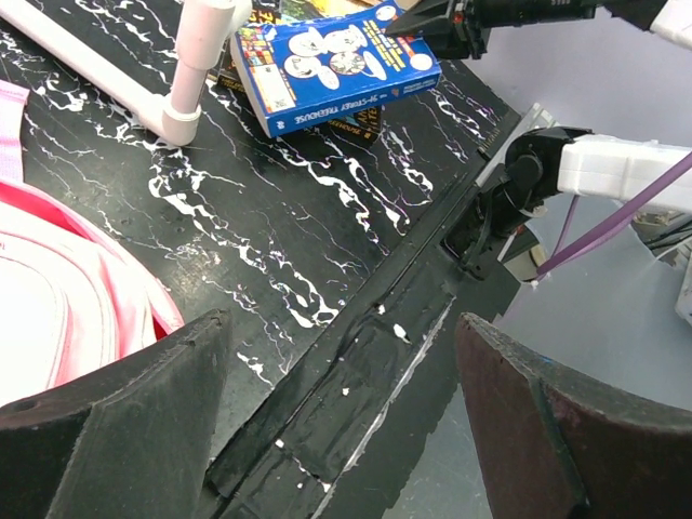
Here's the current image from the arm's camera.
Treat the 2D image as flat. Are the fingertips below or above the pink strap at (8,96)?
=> below
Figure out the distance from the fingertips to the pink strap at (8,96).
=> ~41.5 cm
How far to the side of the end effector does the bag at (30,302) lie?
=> left: 19.0 cm
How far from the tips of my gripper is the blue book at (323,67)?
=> ~41.7 cm
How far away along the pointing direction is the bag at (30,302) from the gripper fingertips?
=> ~7.9 cm
